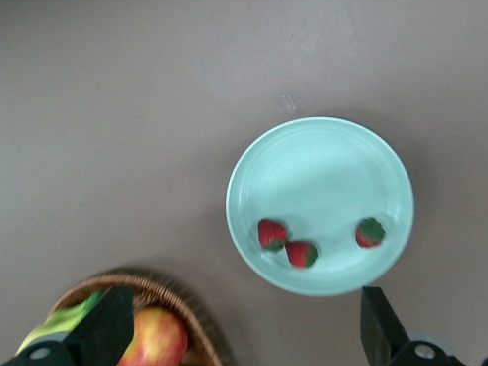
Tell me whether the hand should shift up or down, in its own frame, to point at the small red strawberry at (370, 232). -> Down
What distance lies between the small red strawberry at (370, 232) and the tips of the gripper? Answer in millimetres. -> Approx. 268 millimetres
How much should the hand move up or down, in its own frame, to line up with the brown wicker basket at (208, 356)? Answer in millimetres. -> 209 millimetres down
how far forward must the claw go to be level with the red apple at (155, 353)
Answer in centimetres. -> Approx. 22.4 centimetres
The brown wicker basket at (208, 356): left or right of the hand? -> Left
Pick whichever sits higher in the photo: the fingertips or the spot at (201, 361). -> The fingertips
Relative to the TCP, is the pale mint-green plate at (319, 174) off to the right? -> Yes
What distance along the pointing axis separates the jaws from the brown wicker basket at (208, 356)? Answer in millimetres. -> Approx. 274 millimetres
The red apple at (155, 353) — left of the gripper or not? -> Yes
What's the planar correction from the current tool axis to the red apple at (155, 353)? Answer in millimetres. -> 113 millimetres left; 173 millimetres down
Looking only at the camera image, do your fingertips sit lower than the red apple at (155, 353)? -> No
